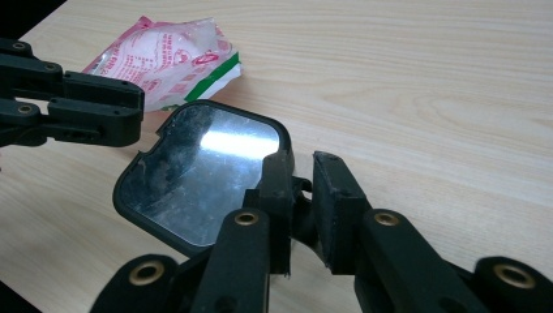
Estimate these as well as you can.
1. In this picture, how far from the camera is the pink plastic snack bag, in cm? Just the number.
26.5
